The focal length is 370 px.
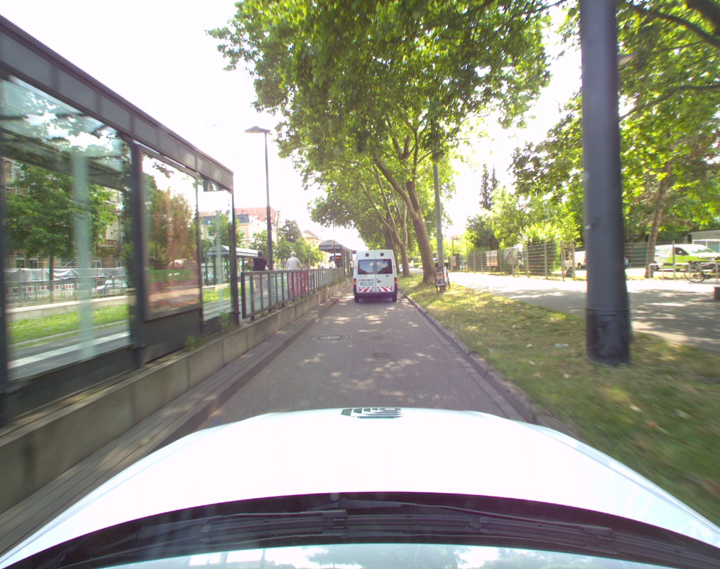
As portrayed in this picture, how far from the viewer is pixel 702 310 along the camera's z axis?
7.63 meters

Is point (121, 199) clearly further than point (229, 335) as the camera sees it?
No

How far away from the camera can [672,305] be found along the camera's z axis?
8.52m

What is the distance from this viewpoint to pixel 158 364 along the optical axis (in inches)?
157

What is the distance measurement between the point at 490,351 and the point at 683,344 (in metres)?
2.64

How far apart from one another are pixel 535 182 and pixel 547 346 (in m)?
11.4

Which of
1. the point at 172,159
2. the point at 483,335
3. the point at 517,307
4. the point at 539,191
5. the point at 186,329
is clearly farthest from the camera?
the point at 539,191

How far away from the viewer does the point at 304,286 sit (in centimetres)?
1247

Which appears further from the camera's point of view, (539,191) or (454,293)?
(454,293)

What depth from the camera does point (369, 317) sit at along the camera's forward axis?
36.8ft

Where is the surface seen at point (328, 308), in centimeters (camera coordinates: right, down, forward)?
(-119, 86, 1396)

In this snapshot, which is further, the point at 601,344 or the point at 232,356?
the point at 232,356

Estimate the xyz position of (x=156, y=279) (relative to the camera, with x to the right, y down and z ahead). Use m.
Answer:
(-2.33, -0.06, 4.25)

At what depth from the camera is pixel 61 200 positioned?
25.7 metres

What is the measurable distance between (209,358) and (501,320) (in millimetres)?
6656

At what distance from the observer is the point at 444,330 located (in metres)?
8.36

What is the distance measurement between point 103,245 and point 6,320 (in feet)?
135

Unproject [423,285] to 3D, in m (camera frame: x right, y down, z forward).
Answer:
(3.60, 0.04, 20.68)

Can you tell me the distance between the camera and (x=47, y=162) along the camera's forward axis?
487 cm

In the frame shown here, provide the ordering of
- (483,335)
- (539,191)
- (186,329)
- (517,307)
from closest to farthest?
(186,329) < (483,335) < (517,307) < (539,191)

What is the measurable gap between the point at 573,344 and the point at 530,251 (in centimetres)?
2120

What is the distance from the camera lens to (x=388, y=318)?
10988mm

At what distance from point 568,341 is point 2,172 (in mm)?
7217
